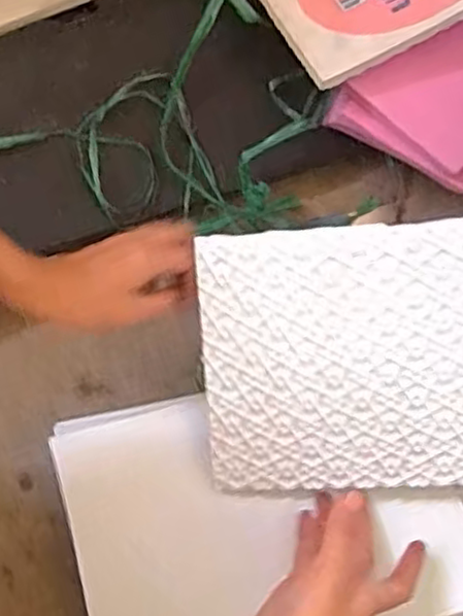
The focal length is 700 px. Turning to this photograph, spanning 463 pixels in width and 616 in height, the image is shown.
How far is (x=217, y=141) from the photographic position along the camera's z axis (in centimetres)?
57.2

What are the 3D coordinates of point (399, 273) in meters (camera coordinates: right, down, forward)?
(0.105, -0.024, 0.454)

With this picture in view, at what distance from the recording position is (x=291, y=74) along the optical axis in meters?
0.56

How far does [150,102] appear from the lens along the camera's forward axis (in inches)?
22.11

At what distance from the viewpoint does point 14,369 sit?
570mm

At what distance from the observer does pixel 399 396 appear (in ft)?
1.57

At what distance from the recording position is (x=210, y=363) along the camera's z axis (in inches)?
18.87

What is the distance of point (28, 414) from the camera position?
567 millimetres

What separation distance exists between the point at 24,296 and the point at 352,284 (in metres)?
0.20

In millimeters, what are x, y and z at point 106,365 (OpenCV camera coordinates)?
(-103, 45, 578)

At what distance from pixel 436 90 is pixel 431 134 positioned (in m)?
0.03

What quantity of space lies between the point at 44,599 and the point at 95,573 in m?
0.09

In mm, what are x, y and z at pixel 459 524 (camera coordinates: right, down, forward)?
(155, 147, 519)

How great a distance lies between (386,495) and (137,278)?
0.23 meters

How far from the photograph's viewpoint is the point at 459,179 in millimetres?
558

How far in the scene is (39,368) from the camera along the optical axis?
0.57 metres

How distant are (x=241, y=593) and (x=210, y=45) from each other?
41.5cm
